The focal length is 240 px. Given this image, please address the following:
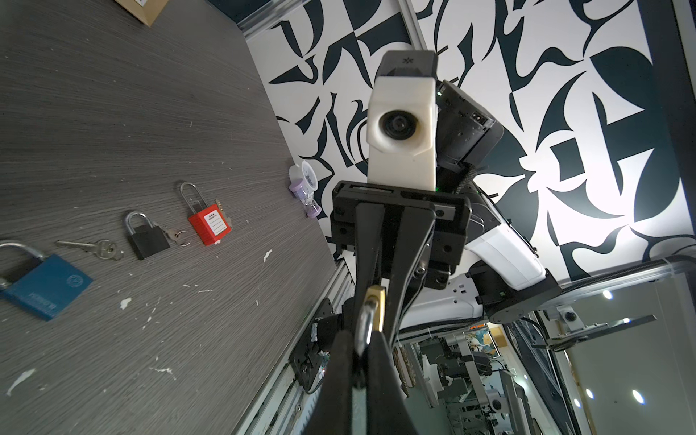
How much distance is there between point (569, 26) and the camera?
0.60 m

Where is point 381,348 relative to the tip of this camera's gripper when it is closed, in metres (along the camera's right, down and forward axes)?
(0.009, -0.007, -0.014)

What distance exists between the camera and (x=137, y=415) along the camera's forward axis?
228 mm

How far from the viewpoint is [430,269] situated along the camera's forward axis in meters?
0.18

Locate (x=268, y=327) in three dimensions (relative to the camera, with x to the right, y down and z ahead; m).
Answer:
(-0.151, 0.190, 0.414)

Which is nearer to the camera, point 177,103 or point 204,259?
point 204,259

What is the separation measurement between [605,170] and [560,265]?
10.34 inches

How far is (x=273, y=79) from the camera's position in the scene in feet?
2.50

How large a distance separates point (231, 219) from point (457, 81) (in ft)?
2.13

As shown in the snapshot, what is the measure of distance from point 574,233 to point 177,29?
1.03 metres

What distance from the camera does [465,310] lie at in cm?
42.3

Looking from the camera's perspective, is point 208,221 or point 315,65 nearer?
point 208,221

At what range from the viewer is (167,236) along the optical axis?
11.99 inches

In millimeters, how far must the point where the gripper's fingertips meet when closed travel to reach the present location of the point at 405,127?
98

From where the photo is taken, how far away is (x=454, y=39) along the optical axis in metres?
0.65

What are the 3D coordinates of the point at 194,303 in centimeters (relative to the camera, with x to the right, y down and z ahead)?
(-20.8, 11.4, 31.0)

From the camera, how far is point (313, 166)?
2.587 ft

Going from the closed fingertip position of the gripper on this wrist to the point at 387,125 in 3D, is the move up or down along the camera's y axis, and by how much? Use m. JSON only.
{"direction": "up", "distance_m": 0.091}

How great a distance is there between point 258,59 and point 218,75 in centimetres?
30.0

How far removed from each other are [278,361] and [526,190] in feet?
2.38

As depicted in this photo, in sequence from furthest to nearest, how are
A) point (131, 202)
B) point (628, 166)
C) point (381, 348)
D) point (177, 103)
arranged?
1. point (628, 166)
2. point (177, 103)
3. point (131, 202)
4. point (381, 348)

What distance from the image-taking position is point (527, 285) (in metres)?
0.36

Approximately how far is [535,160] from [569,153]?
8.0 cm

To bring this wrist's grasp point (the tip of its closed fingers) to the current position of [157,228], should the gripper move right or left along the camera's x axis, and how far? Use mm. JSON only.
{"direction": "left", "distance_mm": 235}

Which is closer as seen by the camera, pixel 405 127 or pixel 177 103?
pixel 405 127

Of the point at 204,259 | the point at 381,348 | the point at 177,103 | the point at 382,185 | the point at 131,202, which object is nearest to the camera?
the point at 381,348

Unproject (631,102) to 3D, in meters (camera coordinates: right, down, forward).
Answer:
(0.683, -0.246, 0.603)
